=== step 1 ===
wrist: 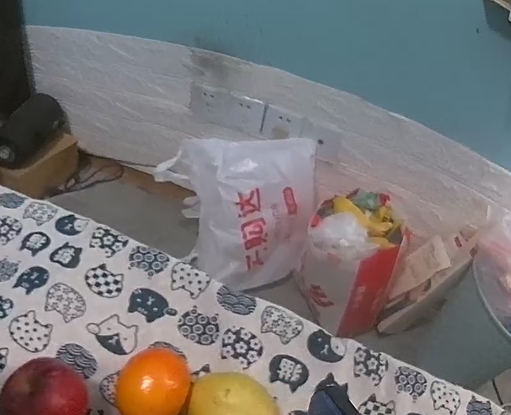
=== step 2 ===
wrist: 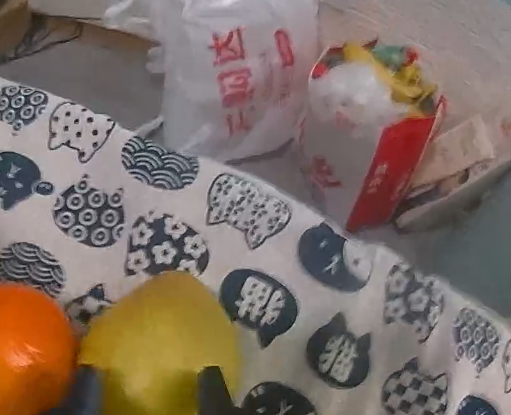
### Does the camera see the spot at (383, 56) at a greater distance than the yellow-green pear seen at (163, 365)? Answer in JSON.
{"result": true}

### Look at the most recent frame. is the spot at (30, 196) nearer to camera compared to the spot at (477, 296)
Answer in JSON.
{"result": true}

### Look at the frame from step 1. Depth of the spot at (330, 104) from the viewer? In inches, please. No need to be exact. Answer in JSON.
{"result_in": 31}

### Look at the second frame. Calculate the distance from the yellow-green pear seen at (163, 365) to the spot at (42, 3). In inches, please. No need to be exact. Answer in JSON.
{"result_in": 38}

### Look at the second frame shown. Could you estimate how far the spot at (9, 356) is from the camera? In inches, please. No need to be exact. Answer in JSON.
{"result_in": 4}

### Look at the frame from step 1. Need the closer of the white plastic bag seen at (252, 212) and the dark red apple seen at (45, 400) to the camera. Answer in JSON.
{"result": "dark red apple"}

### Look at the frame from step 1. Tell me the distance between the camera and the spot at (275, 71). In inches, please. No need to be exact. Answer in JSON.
{"result_in": 31}

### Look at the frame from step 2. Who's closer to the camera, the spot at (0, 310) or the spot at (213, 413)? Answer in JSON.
{"result": "spot at (213, 413)"}

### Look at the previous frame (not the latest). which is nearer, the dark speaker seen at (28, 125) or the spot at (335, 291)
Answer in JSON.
{"result": "spot at (335, 291)"}

